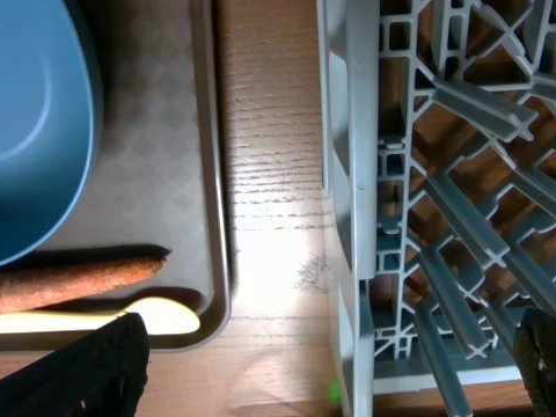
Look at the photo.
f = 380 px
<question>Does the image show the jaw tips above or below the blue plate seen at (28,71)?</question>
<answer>below</answer>
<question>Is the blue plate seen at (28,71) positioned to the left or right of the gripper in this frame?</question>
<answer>left</answer>
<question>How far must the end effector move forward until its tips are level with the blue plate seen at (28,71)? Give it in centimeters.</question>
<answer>12.8</answer>
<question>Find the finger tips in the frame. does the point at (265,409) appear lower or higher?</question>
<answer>lower</answer>
